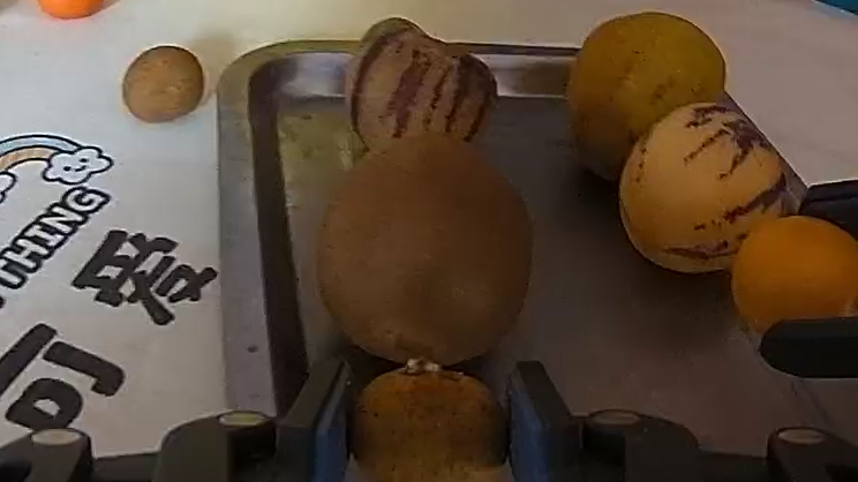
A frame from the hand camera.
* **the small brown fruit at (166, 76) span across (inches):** 1
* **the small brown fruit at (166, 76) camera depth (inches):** 11
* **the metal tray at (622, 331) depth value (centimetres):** 24
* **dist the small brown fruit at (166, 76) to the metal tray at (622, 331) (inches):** 7
